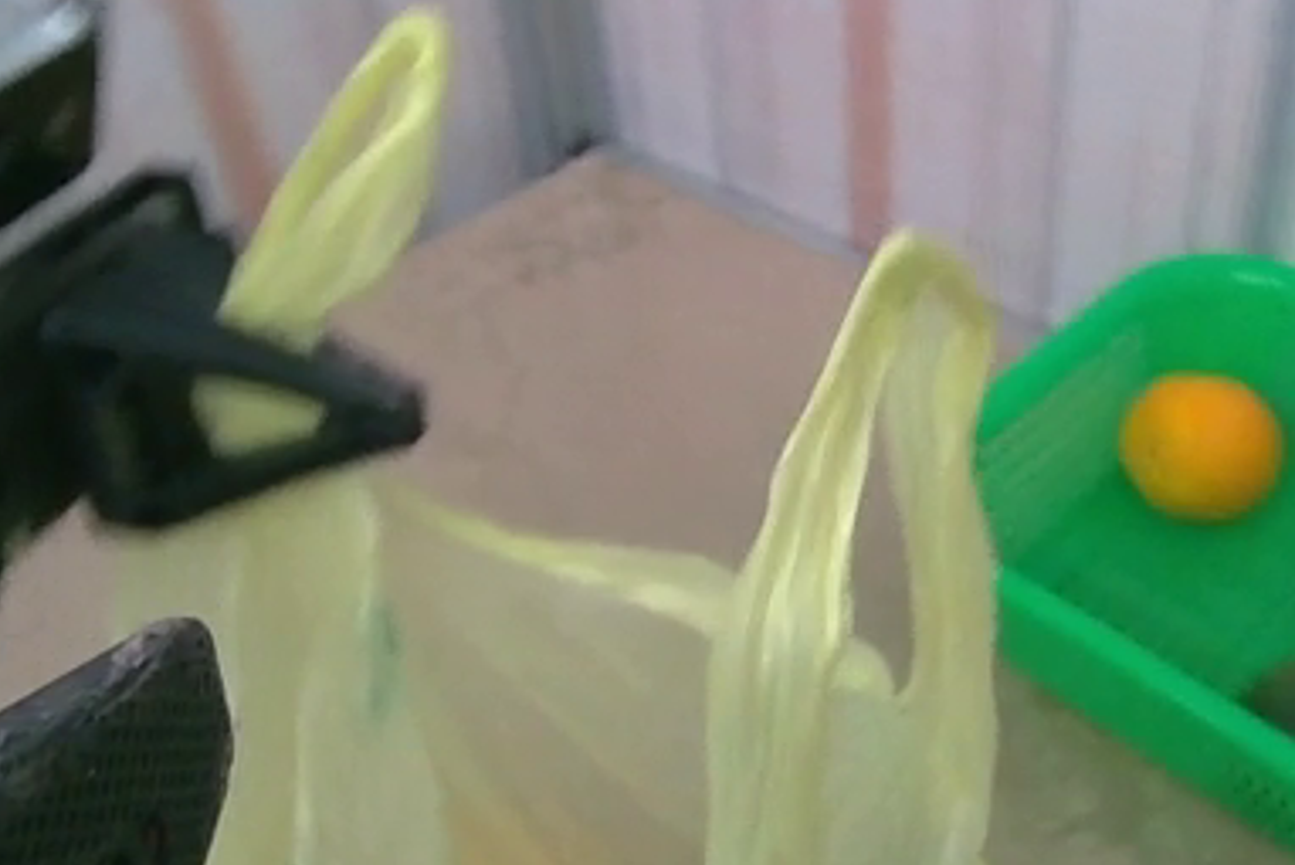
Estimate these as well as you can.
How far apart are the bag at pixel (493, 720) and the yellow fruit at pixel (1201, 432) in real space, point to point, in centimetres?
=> Approximately 37.8 cm
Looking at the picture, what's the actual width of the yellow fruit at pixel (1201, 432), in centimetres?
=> Approximately 7.5 cm
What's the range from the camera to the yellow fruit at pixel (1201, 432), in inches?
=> Approximately 24.6 in
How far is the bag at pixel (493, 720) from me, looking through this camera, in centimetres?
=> Approximately 36.6 cm
